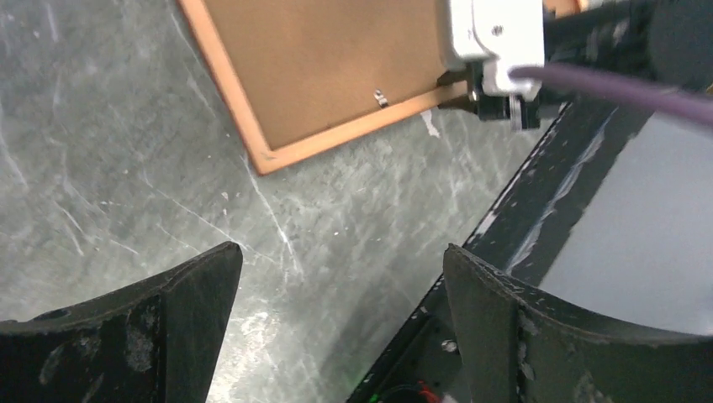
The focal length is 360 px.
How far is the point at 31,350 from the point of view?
0.052 meters

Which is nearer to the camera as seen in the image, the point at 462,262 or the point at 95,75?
the point at 462,262

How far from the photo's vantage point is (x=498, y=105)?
8.73 inches

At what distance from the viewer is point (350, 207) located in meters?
0.339

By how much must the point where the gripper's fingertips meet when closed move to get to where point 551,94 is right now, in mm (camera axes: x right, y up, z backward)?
(128, 86, -75)

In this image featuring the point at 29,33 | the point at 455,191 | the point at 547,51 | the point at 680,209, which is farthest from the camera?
the point at 680,209

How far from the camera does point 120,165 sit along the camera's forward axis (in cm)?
26.4

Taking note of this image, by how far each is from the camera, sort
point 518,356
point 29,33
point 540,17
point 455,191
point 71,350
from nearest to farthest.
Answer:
point 71,350 → point 518,356 → point 540,17 → point 29,33 → point 455,191

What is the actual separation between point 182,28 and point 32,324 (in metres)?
0.277

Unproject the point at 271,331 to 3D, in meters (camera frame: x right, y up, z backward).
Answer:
(-0.072, -0.109, -0.311)

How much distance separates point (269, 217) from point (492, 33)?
0.216 m

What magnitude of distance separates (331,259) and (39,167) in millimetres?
225

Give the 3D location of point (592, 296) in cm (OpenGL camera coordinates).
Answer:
(31.6, -12.4, -48.0)

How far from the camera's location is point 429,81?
0.355 m

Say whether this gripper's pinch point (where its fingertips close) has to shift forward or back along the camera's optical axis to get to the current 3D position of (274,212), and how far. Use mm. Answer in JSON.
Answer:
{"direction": "forward", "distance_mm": 162}

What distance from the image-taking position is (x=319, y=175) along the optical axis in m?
0.327

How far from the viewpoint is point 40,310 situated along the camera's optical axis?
0.246 meters

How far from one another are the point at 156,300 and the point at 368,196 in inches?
10.68

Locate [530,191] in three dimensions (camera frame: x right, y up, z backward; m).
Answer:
(0.210, 0.016, -0.433)

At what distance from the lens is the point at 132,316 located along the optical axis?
75 millimetres

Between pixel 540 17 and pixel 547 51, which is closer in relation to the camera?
pixel 540 17

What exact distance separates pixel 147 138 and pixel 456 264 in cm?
25.0

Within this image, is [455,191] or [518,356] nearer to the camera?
[518,356]

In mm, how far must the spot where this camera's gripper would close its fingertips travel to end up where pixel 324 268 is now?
187

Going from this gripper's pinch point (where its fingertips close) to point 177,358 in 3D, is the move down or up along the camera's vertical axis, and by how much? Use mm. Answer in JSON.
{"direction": "down", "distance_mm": 23}

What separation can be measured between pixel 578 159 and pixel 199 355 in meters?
0.499

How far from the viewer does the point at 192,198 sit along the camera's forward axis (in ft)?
0.931
